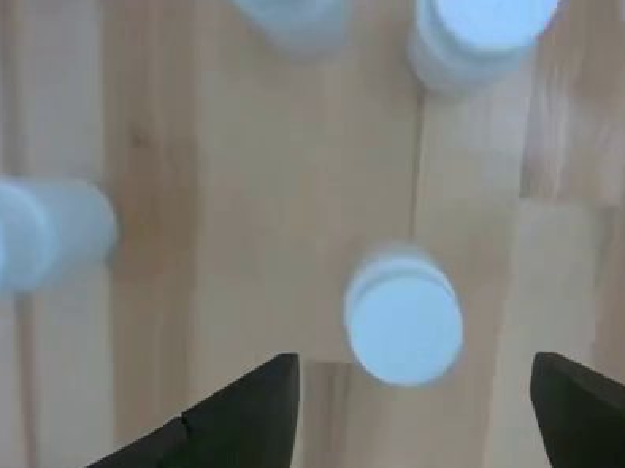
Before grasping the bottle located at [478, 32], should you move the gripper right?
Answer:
yes
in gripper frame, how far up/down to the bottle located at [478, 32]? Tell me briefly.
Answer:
You'd move 0.071m up.
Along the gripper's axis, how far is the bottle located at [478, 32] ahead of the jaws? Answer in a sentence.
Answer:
Along the gripper's pointing direction, the bottle located at [478, 32] lies ahead of the fingertips by 0.060m.
